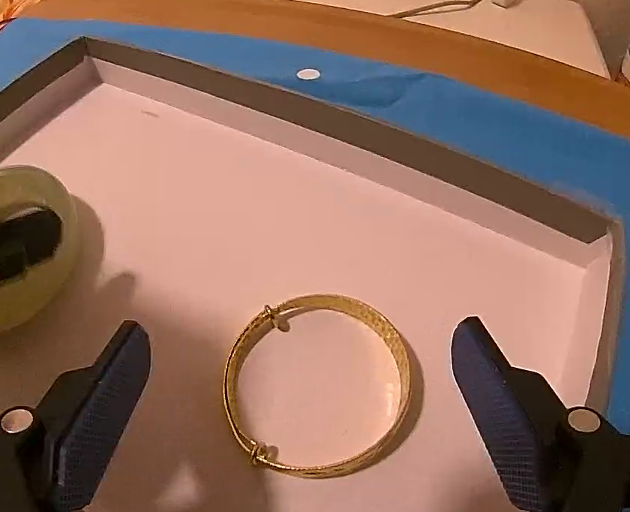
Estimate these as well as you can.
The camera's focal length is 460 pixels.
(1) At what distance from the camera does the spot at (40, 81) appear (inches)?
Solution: 8.3
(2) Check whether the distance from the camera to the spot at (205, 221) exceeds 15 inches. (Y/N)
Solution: N
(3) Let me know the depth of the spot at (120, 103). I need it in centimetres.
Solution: 22.9
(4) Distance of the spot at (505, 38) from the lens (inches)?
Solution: 23.2
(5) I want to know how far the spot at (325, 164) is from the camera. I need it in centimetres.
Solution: 20.1
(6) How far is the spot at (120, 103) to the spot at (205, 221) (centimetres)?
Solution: 10.4
